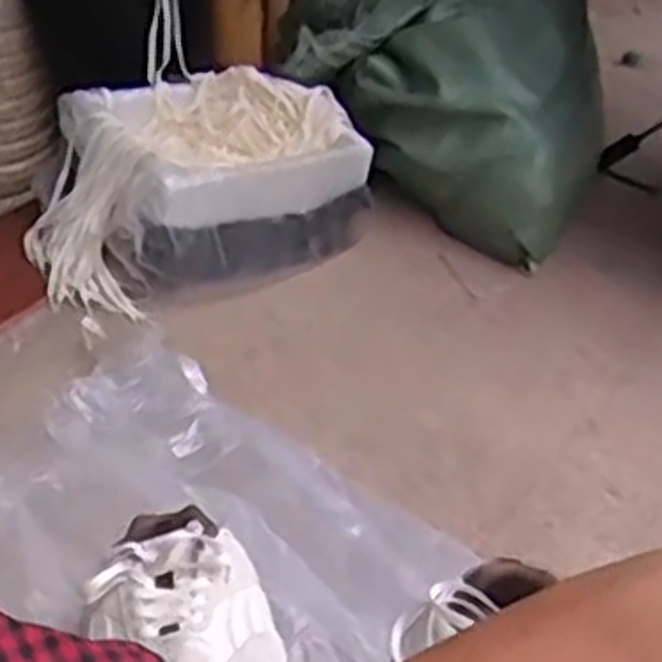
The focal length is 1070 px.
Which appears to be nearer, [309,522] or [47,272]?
[309,522]

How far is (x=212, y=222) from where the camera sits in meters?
1.301

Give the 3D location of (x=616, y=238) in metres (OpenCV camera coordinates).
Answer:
(0.440, -0.142, 1.669)

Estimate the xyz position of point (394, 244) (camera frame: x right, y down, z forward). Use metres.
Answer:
(0.087, -0.119, 1.479)

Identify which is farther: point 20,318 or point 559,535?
point 20,318

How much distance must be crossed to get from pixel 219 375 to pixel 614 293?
60.1 centimetres

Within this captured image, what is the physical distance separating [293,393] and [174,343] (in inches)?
6.22

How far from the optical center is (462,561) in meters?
1.033

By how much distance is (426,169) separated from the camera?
4.879 feet

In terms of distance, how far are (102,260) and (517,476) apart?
0.559 m

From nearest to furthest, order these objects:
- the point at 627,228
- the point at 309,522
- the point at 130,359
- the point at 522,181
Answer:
the point at 309,522, the point at 130,359, the point at 522,181, the point at 627,228

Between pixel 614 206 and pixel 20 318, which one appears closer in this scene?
pixel 20 318

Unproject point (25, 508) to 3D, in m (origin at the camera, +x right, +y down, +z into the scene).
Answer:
(-0.283, 0.165, 0.984)

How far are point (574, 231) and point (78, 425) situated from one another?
89.3cm

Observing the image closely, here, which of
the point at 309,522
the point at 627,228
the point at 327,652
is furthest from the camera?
the point at 627,228

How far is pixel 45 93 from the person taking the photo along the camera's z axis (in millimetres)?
1455

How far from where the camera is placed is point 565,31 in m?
1.451

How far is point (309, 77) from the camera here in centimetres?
151.7

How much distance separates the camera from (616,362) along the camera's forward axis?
54.38 inches

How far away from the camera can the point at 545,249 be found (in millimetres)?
1519

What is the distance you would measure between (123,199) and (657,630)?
102.3cm

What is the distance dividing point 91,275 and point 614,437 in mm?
655

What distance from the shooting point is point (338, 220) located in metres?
1.416
